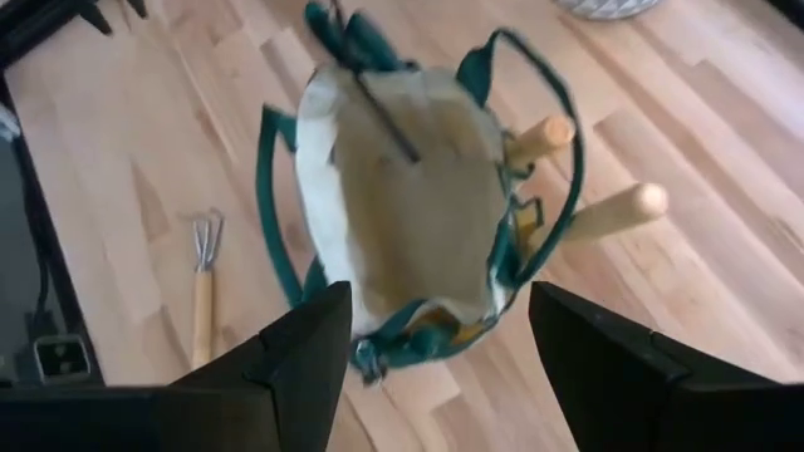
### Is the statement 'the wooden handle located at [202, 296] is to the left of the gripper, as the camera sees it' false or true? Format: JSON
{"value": "true"}

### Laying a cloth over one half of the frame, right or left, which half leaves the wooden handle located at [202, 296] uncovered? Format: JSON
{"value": "right"}

